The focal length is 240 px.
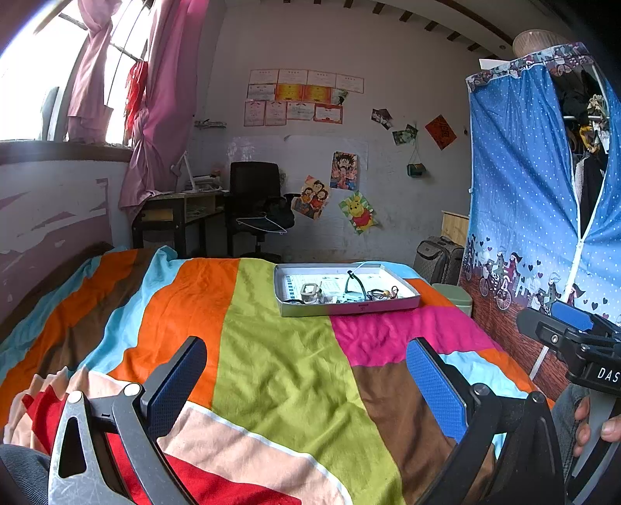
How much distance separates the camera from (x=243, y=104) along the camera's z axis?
6.203 feet

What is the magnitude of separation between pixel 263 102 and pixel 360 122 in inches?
38.86

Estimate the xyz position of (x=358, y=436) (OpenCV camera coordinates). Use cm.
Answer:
(6.6, 21.3, 24.9)

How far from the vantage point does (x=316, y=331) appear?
471 mm

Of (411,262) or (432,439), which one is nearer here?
(432,439)

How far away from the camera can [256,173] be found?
1.98 meters

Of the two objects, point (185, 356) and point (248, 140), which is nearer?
point (185, 356)

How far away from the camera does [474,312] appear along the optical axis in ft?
3.54

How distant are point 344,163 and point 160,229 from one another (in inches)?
69.83

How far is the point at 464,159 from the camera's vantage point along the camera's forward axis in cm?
216.5

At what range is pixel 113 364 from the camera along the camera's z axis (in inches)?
11.51

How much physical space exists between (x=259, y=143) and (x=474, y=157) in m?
1.85

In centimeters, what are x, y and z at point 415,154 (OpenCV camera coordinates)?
(114.9, -123.2, 214.3)

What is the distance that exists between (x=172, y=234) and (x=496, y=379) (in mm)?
1455

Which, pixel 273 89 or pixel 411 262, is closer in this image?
pixel 273 89

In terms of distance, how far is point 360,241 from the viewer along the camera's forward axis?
242.0 cm

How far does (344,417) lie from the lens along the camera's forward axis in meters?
0.28
